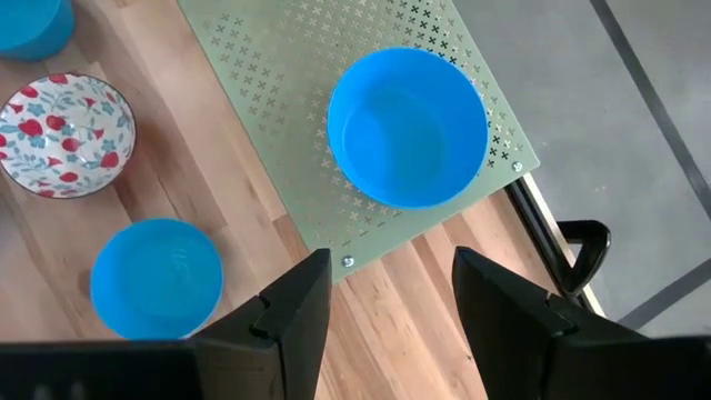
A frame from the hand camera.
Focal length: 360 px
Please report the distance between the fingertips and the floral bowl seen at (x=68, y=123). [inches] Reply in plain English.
Close to 16.7 inches.

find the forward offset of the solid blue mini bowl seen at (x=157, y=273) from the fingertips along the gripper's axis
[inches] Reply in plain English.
About 9.1 inches along the axis.

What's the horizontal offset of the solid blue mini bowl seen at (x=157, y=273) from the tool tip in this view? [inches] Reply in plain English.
I'd say 9.0 inches to the left.

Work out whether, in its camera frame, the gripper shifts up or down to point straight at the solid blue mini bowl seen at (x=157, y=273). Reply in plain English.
Go down.

